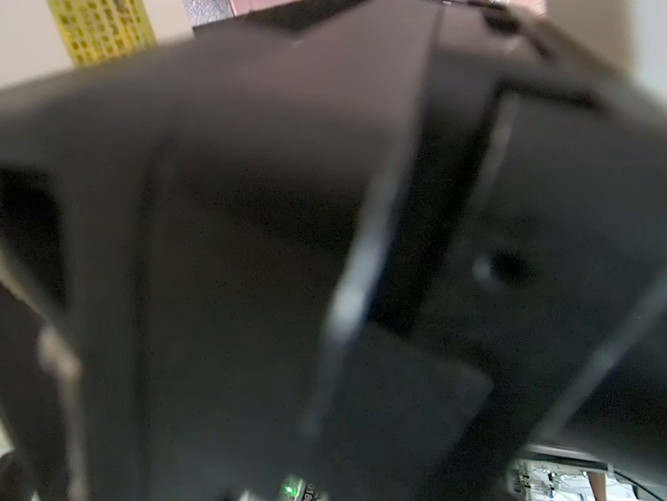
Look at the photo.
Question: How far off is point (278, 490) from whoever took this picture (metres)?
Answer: 0.056 metres

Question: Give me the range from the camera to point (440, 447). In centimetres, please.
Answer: 5.5 centimetres

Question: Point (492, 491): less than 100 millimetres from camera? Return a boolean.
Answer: True

